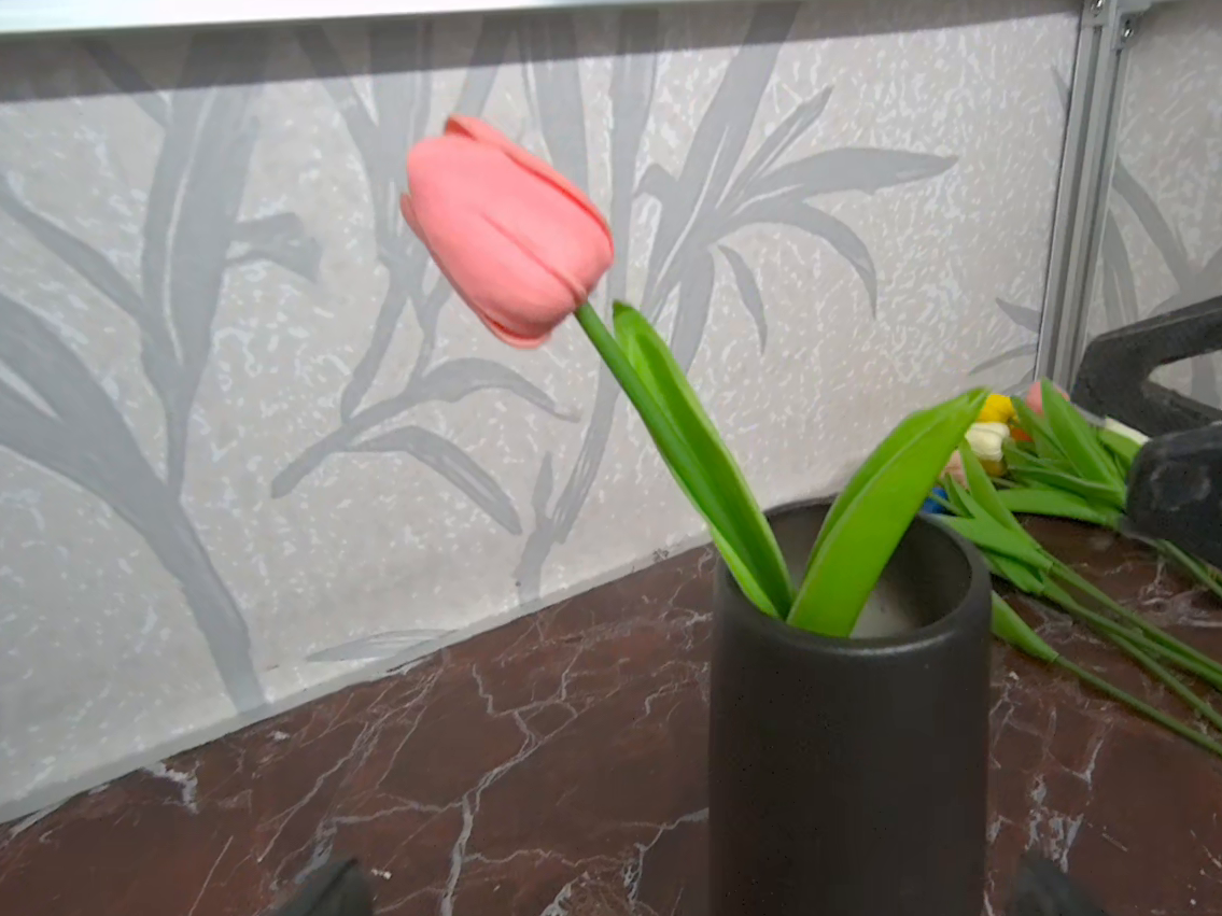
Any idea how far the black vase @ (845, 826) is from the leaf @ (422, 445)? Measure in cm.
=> approx. 41.5 cm
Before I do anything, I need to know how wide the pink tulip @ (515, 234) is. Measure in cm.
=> approx. 3.2 cm
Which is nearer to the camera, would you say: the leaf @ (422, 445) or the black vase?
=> the black vase
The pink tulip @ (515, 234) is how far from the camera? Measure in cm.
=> approx. 15.6 cm
